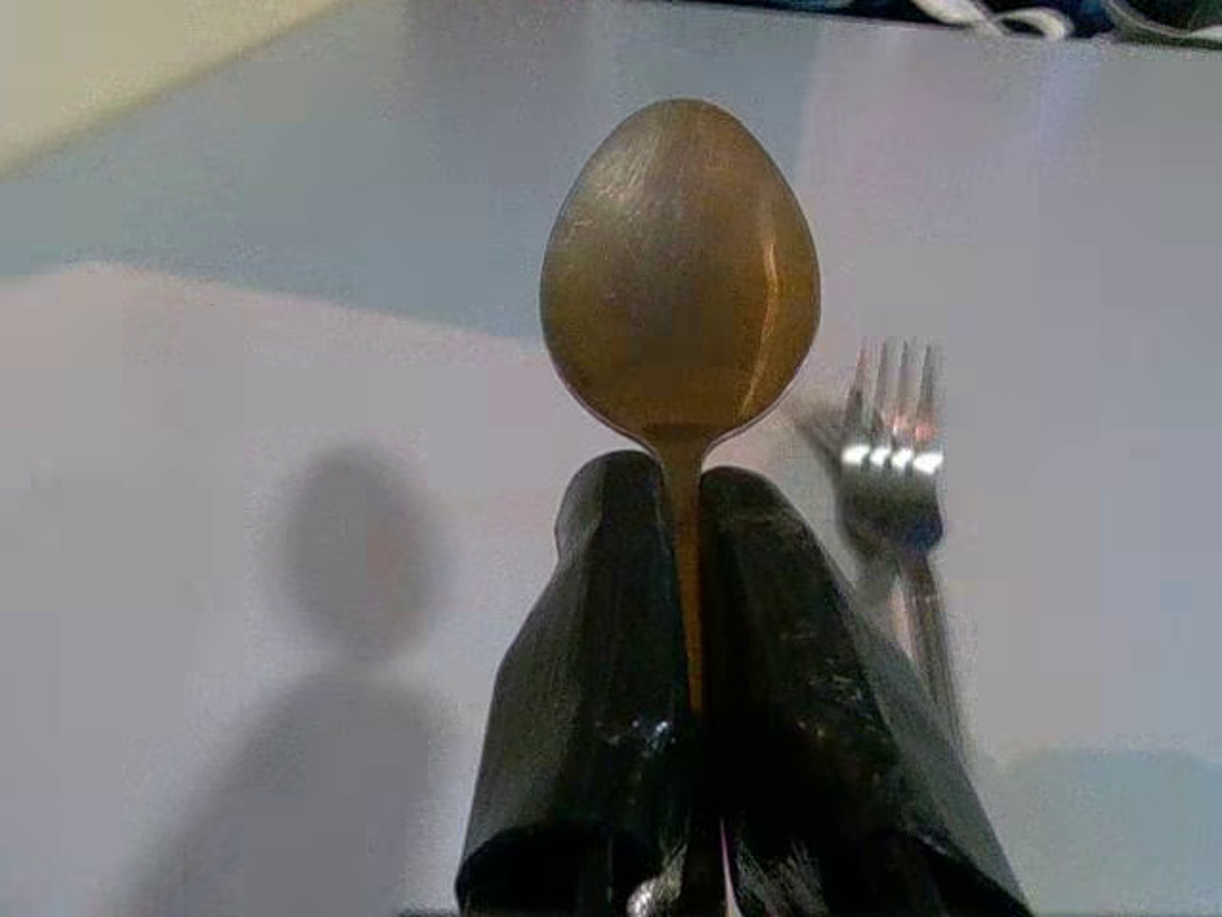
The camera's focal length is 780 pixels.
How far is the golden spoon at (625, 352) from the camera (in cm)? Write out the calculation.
True span ≈ 3.9 cm
Edges: (540, 321), (769, 406)
Apparent span = sqrt((769 - 540)^2 + (406 - 321)^2) = 244 px
Depth = focal length * true span / apparent span = 780 * 3.9 / 244 = 12.5 cm
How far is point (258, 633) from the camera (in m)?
0.166
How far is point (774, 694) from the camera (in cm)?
6.2
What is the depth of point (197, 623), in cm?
16.8
